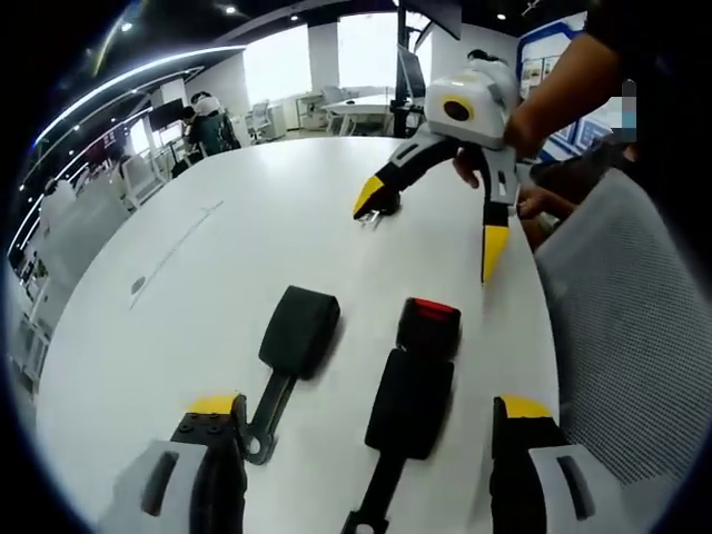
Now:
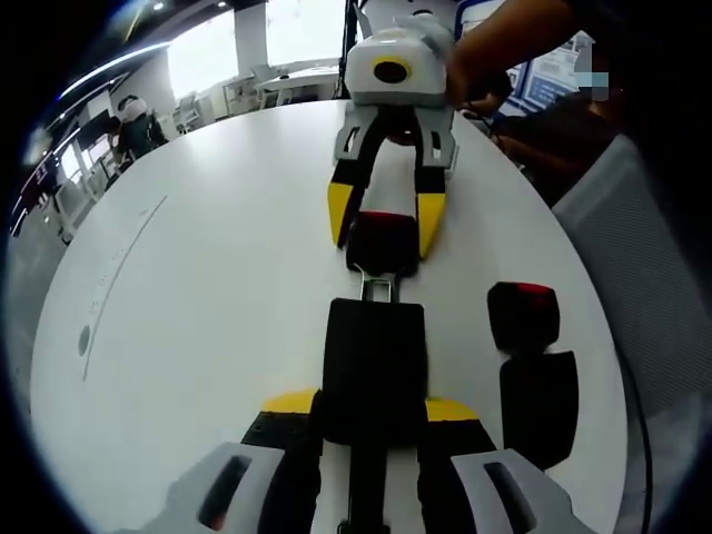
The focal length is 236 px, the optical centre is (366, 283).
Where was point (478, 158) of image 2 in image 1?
[485, 201]
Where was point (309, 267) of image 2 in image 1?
[309, 262]
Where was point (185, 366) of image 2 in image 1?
[216, 302]
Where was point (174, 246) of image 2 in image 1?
[232, 232]
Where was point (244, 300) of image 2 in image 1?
[265, 273]
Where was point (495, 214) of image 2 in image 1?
[469, 247]
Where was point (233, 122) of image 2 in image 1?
[304, 144]
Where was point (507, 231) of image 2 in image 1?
[473, 262]
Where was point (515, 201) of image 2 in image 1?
hidden
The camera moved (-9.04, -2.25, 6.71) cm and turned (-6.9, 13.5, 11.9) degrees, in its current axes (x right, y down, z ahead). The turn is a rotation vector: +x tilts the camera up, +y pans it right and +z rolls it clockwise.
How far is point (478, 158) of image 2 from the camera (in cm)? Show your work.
Match in image 1: (485, 201)
Lens distortion: too large to triangulate
Depth ≈ 29.3 cm
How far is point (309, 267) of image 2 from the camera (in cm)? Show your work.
Match in image 1: (309, 262)
Lens distortion: small
Without the rotation = (309, 262) rotated by (6.9, -13.5, -11.9) degrees = (237, 249)
Parallax in x = 237 - 309 = -72 px
Pixels from centre = 237 - 366 = -129 px
Depth = (focal length · move right - pixels from centre · move ahead) / parallax = (236 · (-9.04) - (-129) · 6.71) / (-72) = (-2133.44 - (-865.59)) / (-72) = -1267.85 / (-72) = 17.6 cm
